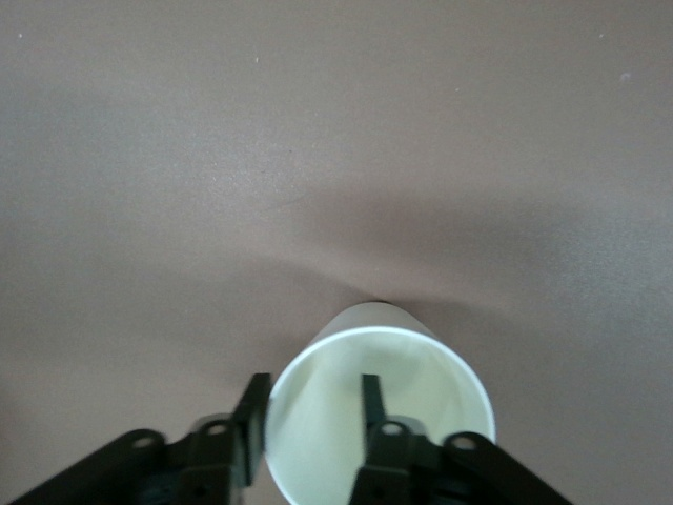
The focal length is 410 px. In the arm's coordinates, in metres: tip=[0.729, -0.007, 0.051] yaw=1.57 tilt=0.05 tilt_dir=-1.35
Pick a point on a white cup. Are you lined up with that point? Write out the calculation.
White cup: at (313, 428)
Spot straight below the gripper: (318, 393)
Offset right in the image ≈ -0.001 m
Offset up in the image ≈ -0.009 m
Image right, in the arm's axes = (cos(yaw), sin(yaw)) = (cos(1.57), sin(1.57)) = (0.001, 1.000)
Image up, in the arm's axes = (-sin(yaw), cos(yaw)) = (-1.000, 0.001)
Move = offset right · image right + offset up · image up = -0.001 · (0.001, 1.000) + (-0.009) · (-1.000, 0.001) = (0.009, -0.001) m
New position = tip + move = (0.729, -0.007) + (0.009, -0.001) = (0.738, -0.008) m
Length of the move = √(0.009² + (-0.001)²) = 0.009 m
Lined up (within 0.02 m)? 0.009 < 0.02, so yes
